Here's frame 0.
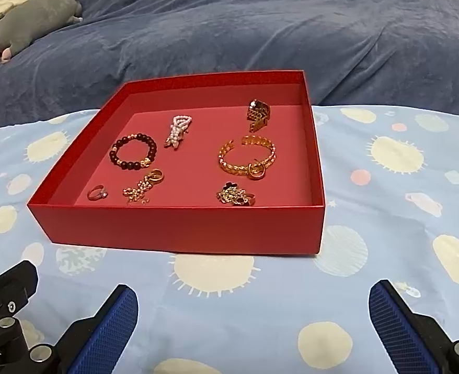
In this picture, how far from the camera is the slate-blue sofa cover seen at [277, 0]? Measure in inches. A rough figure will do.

37 inches

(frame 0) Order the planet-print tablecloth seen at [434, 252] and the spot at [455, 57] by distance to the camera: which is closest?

The planet-print tablecloth seen at [434, 252]

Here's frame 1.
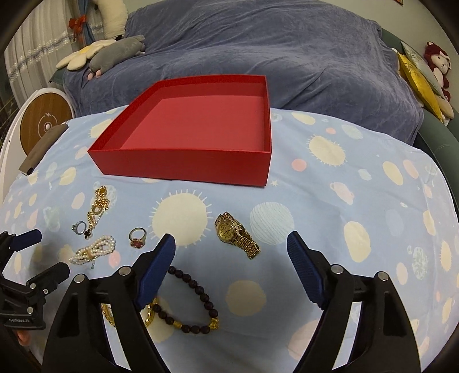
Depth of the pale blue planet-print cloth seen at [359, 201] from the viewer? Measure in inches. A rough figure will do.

7 inches

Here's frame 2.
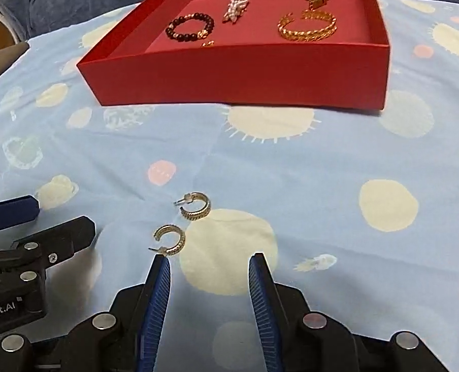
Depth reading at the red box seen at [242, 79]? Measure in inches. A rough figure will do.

8 inches

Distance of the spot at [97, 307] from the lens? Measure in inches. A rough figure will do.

6 inches

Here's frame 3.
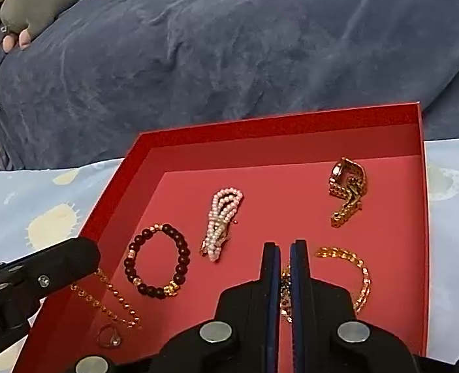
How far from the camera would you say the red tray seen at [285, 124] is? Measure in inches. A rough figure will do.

12 inches

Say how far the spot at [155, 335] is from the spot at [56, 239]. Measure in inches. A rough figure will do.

7 inches

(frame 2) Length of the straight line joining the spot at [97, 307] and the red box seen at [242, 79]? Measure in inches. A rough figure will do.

7 inches

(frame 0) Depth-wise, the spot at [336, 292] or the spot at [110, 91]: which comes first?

The spot at [336, 292]

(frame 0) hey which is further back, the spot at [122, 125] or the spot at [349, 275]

The spot at [122, 125]

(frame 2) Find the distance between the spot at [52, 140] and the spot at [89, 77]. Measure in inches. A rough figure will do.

3 inches

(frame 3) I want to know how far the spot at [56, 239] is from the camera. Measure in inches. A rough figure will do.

15 inches

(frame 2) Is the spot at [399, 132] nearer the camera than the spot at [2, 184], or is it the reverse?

The spot at [399, 132]

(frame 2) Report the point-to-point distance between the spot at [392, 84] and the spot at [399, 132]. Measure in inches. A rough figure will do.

2 inches

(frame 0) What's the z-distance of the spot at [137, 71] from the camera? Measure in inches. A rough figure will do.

32 inches

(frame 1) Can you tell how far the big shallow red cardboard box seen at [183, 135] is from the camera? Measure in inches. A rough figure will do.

10 inches

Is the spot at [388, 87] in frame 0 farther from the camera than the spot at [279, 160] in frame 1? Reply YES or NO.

YES

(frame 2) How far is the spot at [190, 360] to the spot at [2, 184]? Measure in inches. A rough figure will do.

9 inches

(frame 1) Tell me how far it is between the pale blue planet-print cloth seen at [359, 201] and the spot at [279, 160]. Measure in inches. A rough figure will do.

5 inches

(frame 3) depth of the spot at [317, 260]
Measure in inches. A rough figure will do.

10 inches

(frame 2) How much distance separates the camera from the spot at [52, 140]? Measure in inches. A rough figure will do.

10 inches

